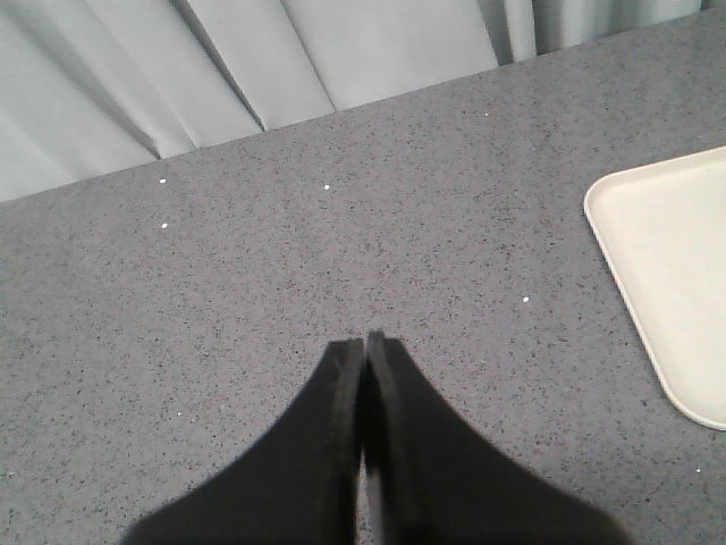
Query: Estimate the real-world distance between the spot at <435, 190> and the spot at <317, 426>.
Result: approximately 46.5 centimeters
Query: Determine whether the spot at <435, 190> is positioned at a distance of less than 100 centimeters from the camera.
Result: yes
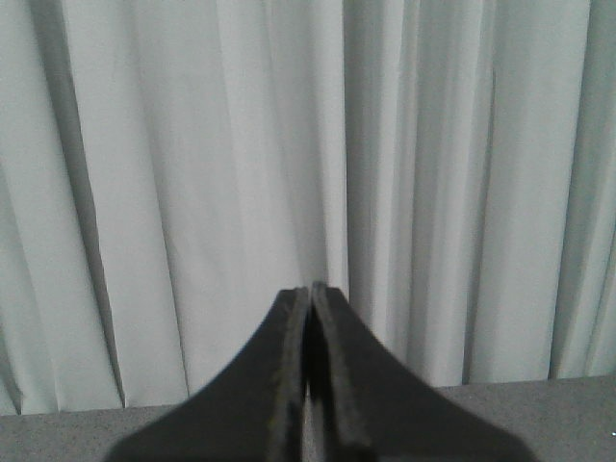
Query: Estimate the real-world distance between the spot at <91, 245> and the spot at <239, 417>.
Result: approximately 62.3 centimeters
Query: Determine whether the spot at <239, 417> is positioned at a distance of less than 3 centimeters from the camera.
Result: no
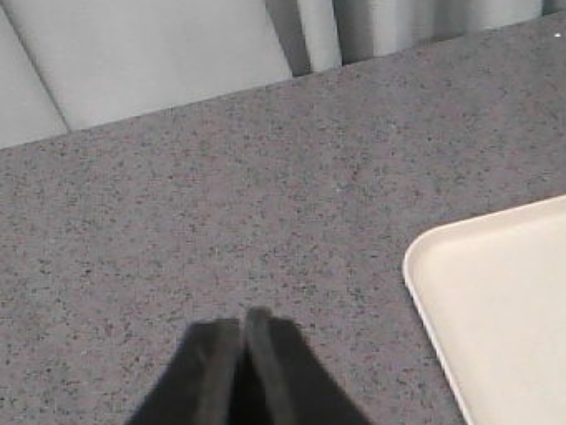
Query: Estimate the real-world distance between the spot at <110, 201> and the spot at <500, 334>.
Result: approximately 29.0 centimeters
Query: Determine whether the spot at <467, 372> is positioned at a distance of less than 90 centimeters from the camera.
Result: yes
